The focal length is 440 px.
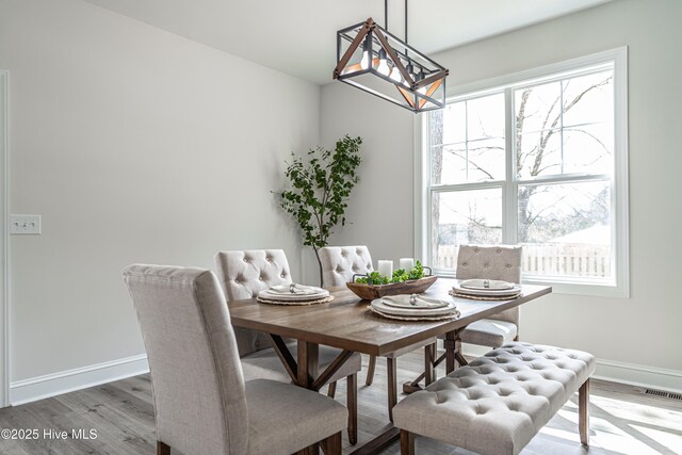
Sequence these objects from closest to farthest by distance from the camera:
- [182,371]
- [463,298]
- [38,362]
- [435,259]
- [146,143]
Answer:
1. [182,371]
2. [463,298]
3. [38,362]
4. [146,143]
5. [435,259]

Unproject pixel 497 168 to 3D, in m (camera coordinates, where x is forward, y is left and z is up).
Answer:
(3.82, -1.35, 0.51)

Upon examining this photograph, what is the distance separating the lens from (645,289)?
304cm

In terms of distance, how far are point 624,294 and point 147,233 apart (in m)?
3.58

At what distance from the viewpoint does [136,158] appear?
3436 millimetres

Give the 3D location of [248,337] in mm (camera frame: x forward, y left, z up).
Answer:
(2215, 464, -552)

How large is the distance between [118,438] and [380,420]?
1.39 m

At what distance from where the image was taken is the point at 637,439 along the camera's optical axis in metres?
2.22

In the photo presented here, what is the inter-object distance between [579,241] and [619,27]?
1.57 metres

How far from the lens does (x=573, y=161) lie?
3.44 metres

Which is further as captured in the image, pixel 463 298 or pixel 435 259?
pixel 435 259

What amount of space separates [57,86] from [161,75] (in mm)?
813

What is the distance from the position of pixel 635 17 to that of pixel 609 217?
4.64 ft

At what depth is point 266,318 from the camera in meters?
1.62

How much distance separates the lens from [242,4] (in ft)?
10.6

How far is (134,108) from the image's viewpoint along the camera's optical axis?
3428 mm

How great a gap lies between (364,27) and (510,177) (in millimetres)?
2329

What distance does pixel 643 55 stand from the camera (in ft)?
10.0

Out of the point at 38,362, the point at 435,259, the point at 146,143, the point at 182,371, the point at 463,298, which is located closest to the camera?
the point at 182,371

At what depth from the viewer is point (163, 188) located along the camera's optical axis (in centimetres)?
360

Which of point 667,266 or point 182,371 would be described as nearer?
point 182,371

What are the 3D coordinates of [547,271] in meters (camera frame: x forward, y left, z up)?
(3.53, -1.65, -0.35)

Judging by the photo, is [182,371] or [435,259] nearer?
[182,371]
